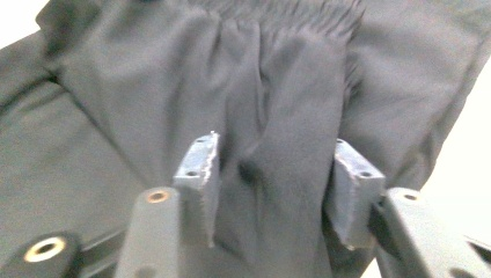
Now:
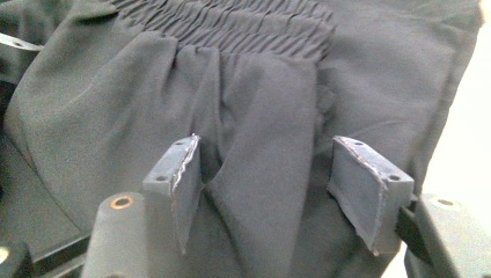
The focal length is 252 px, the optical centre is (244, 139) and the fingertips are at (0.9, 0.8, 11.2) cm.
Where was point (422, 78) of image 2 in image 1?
[446, 63]
